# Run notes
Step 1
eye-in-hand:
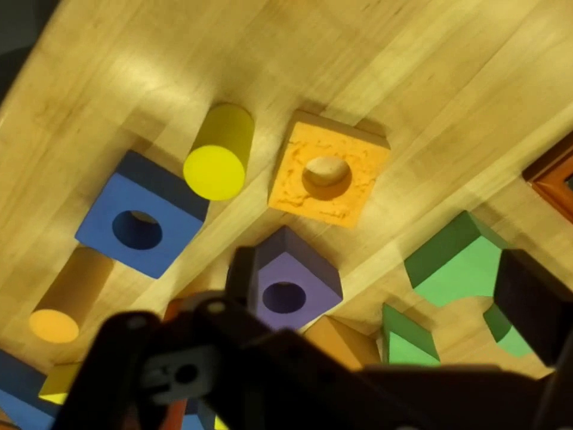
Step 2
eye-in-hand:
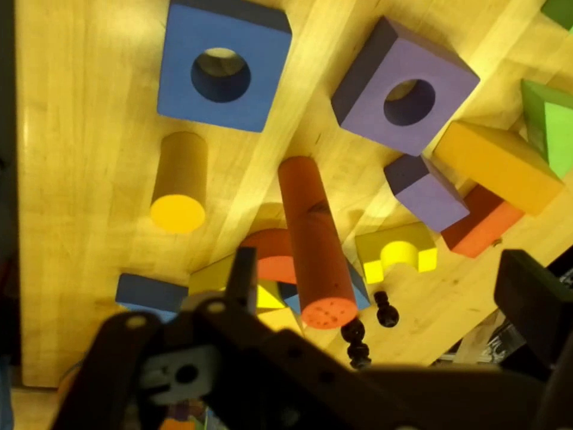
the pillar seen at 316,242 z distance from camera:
12 inches
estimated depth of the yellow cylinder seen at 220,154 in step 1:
10 inches
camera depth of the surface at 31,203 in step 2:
15 inches
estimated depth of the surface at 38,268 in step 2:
17 inches
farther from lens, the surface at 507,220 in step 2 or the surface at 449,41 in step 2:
The surface at 507,220 in step 2
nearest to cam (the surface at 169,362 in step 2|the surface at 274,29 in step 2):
The surface at 169,362 in step 2
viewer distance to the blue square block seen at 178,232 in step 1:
13 inches
